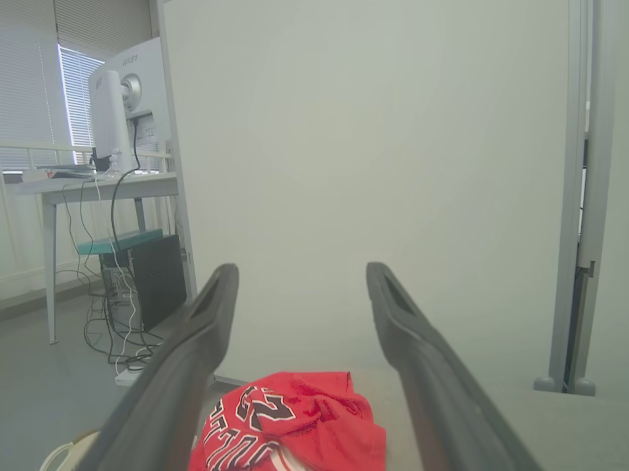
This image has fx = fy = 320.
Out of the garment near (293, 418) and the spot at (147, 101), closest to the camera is the garment near (293, 418).
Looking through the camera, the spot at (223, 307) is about 8.8cm away.
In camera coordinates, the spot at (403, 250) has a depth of 75.2cm.
